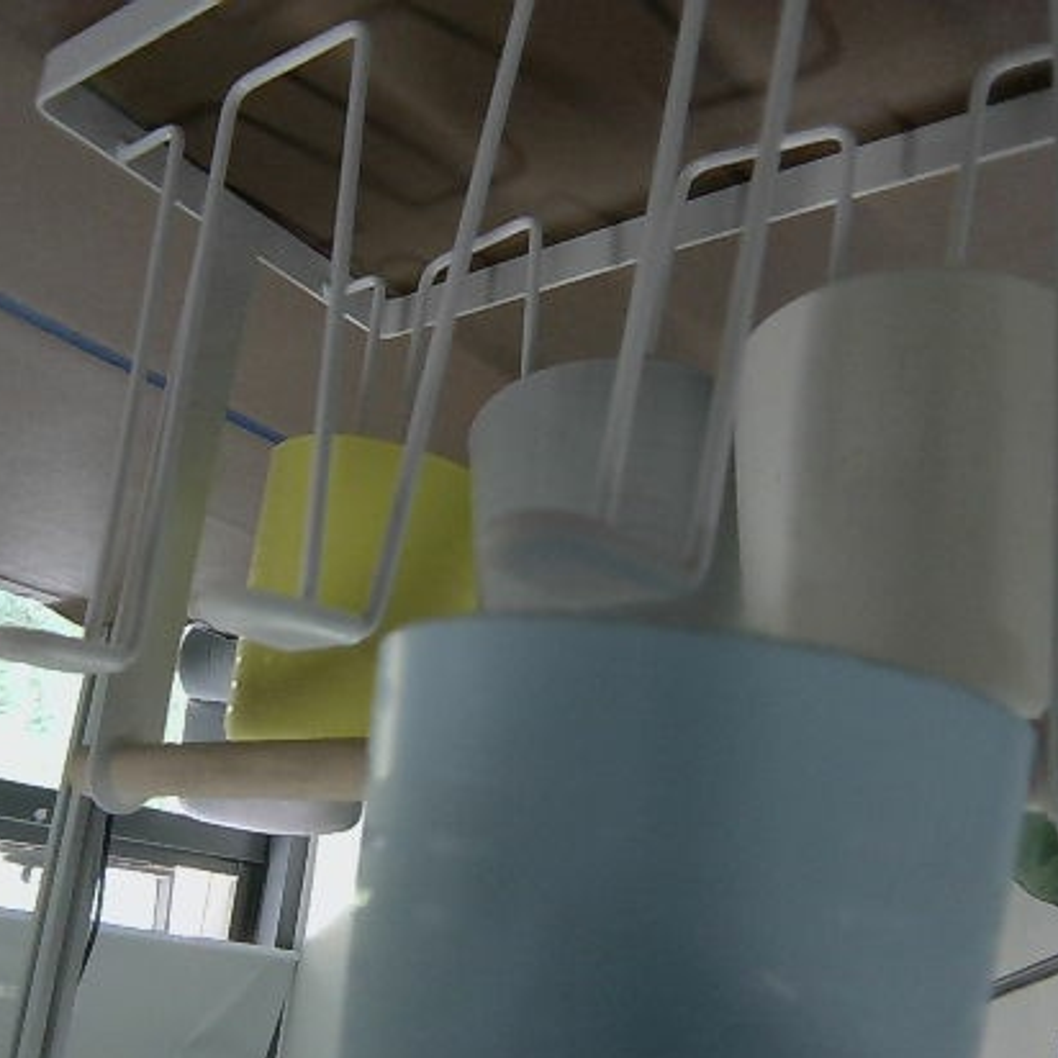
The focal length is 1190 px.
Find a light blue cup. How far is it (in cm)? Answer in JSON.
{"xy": [684, 874], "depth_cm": 10.8}
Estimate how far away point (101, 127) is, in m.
0.31
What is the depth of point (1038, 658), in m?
0.20
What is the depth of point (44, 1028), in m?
0.81
